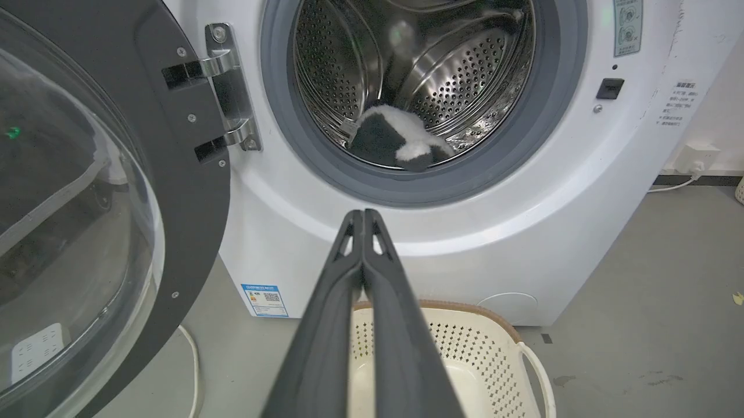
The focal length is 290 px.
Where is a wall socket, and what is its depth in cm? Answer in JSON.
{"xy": [686, 163], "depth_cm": 92.9}
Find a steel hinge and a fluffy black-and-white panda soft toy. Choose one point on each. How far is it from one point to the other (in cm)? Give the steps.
Steel hinge: pixel (221, 70), depth ~ 30.1 cm
Fluffy black-and-white panda soft toy: pixel (393, 143), depth ~ 50.6 cm
Offset across the image ~ 20.1 cm
Depth offset = 50.6 - 30.1 = 20.5 cm
Distance = sqrt(offset across the image**2 + depth offset**2) = sqrt(20.1**2 + 20.5**2) = 28.7 cm
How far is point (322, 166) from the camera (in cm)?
39.5
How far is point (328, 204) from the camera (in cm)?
43.4
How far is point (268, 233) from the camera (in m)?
0.46
